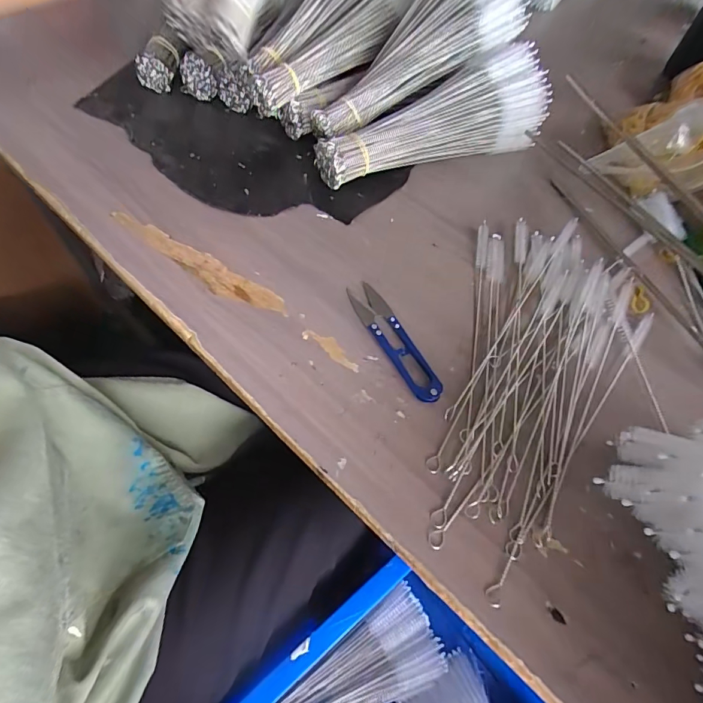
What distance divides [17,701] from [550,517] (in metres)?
0.274

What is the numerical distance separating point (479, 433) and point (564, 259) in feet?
0.630

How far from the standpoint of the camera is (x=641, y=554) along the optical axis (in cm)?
25.8

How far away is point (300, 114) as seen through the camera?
428 millimetres

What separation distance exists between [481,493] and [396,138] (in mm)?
335

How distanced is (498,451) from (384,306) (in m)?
0.142

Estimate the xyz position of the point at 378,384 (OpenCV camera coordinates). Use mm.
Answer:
(20, 25, 311)

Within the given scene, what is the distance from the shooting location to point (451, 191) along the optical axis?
43.6 centimetres

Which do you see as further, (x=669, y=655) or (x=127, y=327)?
(x=127, y=327)

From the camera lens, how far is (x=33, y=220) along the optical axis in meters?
0.927

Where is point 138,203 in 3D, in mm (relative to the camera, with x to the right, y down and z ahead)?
(-202, -141, 393)

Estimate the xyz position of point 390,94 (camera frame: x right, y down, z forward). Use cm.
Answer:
(4.1, -26.7, 43.2)

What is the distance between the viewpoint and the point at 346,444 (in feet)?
0.933

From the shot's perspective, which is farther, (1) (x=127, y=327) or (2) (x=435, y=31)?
(1) (x=127, y=327)

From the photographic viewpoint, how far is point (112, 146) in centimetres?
43.4

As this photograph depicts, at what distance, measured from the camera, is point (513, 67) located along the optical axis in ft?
1.401

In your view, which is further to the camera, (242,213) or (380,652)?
(380,652)

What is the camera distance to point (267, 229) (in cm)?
38.7

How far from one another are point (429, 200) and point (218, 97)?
27.1 cm

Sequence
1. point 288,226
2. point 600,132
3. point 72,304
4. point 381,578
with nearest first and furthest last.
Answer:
point 381,578 < point 288,226 < point 600,132 < point 72,304

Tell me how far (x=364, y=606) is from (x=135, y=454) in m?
0.226

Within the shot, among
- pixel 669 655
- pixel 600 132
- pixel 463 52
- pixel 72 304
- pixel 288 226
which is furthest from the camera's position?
pixel 72 304

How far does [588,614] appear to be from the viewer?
240mm
